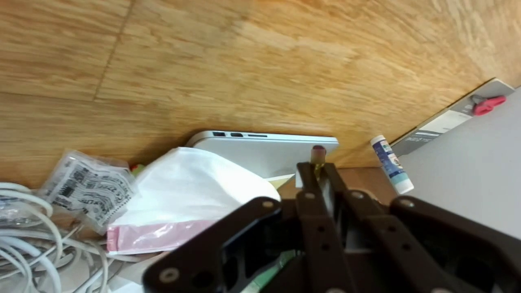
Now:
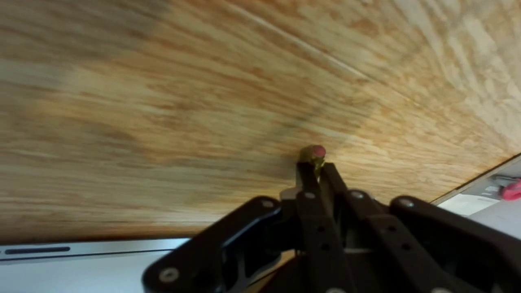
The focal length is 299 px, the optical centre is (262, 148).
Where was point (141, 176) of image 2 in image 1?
[316, 93]
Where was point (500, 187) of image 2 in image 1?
[474, 105]
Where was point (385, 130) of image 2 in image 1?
[424, 66]
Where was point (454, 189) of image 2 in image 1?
[446, 107]
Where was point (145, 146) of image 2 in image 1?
[329, 77]
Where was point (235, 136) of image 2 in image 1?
[363, 71]
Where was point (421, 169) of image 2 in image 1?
[432, 91]
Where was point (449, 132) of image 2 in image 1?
[453, 67]
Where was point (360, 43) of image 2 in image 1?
[430, 26]
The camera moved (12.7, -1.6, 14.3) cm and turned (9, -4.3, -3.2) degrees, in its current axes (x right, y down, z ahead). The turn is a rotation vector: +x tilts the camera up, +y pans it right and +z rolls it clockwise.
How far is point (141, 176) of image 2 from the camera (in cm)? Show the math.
In image 1: (316, 93)
Lens distortion: small
Without the rotation = (316, 93) rotated by (-9, 4.3, 3.2) degrees = (340, 144)
Shift in x = 340 − 141 = 199 px
Pixels from centre = 340 − 262 = 78 px
Depth = (focal length × move right − pixels from centre × move ahead) ÷ shift = (299 × 12.7 − 78 × 14.3) ÷ 199 = (3797.3 − 1115.4) ÷ 199 = 2681.9 ÷ 199 = 13.5 cm
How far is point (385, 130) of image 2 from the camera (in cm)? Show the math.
In image 1: (424, 66)
Lens distortion: small
Without the rotation = (424, 66) rotated by (-9, 4.3, 3.2) degrees = (452, 122)
Shift in x = 452 − 385 = 67 px
Pixels from centre = 452 − 262 = 190 px
Depth = (focal length × move right − pixels from centre × move ahead) ÷ shift = (299 × 12.7 − 190 × 14.3) ÷ 67 = (3797.3 − 2717) ÷ 67 = 1080.3 ÷ 67 = 16.1 cm
